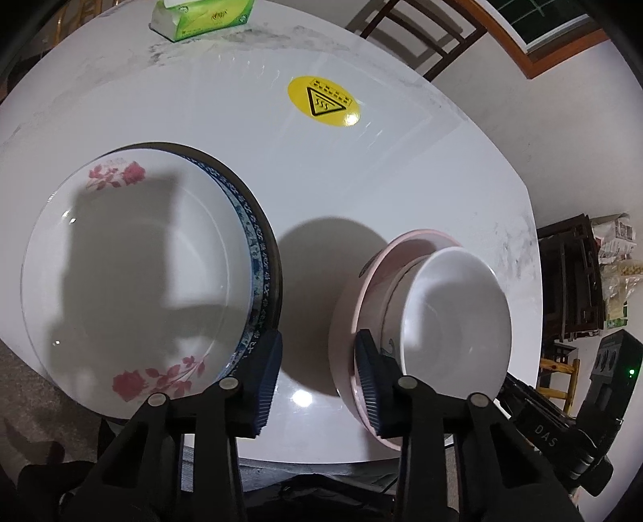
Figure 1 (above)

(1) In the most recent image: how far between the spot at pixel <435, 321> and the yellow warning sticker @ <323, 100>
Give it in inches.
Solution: 10.8 in
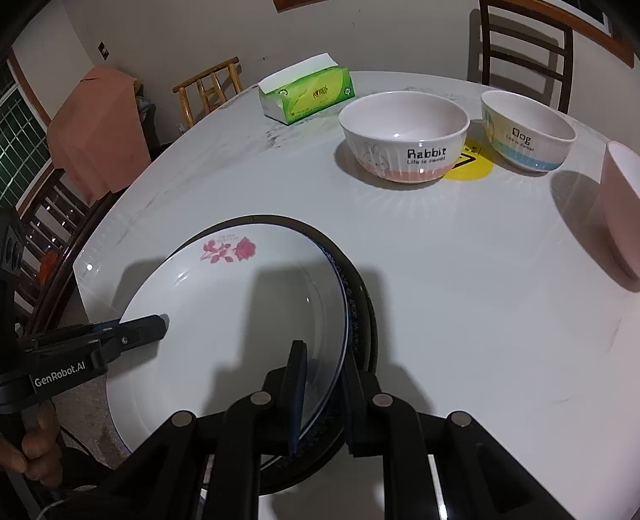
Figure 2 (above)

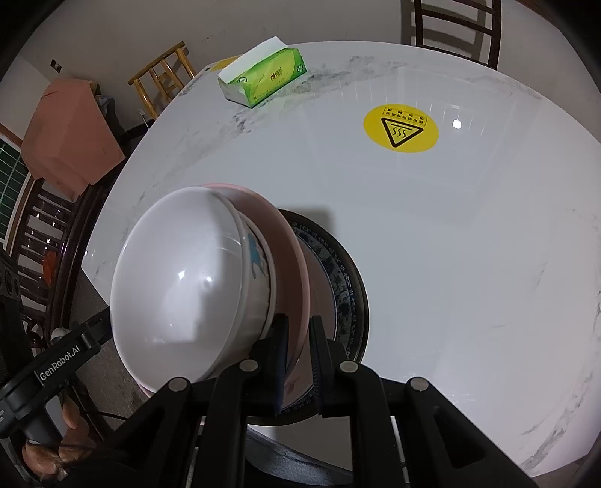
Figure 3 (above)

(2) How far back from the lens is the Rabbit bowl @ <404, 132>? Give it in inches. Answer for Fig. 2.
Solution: 9.6 in
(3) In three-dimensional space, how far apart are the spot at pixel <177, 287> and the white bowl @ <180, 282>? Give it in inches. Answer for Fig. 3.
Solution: 0.2 in
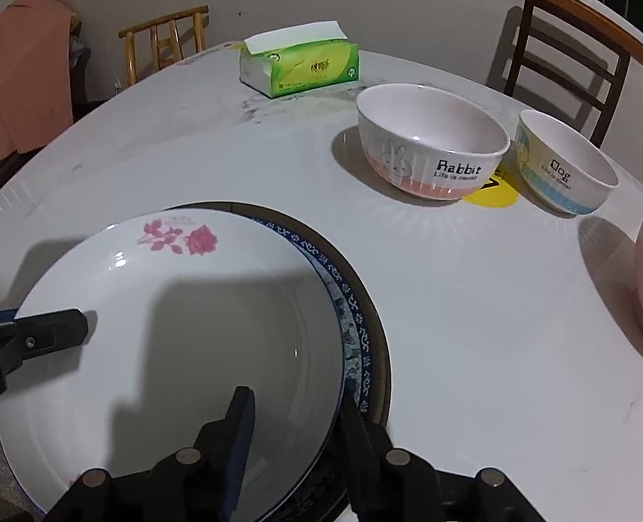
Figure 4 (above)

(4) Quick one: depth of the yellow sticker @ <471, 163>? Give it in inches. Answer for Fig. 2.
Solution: 8.7 in
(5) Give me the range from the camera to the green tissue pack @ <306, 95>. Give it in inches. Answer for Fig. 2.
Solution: 13.0 in
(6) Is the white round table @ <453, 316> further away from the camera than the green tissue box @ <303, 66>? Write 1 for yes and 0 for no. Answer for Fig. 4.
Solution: 0
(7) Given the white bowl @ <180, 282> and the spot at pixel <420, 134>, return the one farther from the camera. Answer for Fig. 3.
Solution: the spot at pixel <420, 134>
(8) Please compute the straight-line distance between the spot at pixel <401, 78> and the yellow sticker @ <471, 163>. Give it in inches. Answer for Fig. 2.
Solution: 12.7 in
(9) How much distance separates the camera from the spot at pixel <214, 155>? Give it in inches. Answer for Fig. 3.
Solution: 12.2 in
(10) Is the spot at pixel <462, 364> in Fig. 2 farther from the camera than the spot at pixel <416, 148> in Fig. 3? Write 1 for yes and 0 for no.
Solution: 0
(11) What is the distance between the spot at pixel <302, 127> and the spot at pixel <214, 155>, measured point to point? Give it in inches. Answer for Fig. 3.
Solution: 5.5 in
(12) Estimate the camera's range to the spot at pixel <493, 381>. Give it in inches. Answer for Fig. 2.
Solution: 4.5 in
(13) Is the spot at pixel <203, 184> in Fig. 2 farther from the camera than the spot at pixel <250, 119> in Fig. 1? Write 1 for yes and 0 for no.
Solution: 1
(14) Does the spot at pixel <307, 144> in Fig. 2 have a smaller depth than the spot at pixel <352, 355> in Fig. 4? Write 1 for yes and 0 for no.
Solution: 0
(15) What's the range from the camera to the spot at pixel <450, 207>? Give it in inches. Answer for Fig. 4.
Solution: 9.1 in
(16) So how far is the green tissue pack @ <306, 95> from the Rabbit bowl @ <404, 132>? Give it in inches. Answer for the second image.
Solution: 7.0 in
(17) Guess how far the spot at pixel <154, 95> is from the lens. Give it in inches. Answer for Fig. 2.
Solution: 58.9 in
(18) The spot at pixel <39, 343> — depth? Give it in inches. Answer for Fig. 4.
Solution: 3.8 in
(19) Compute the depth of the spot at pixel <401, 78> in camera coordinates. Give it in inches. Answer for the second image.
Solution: 16.0 in
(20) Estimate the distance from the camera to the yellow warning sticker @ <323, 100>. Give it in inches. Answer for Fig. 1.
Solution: 9.8 in
